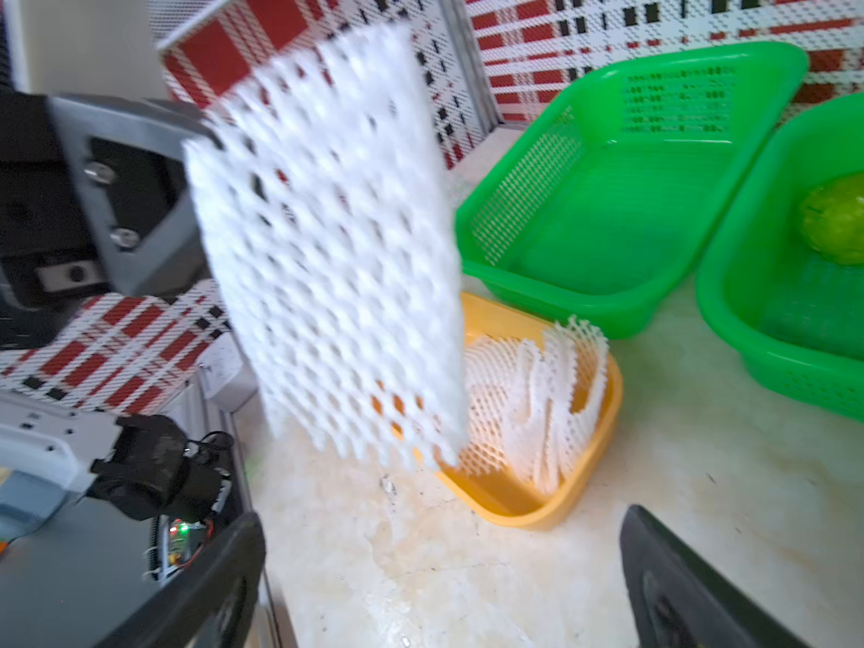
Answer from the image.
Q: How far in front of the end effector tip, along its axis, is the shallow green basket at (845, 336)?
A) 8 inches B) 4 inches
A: A
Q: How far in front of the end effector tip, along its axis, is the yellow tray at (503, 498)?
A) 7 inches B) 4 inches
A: A
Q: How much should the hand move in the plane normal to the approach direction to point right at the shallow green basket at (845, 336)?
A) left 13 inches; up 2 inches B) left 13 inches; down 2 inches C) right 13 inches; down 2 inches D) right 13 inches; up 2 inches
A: C
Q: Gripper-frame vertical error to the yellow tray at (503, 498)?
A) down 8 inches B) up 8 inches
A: A
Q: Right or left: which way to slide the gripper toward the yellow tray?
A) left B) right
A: B
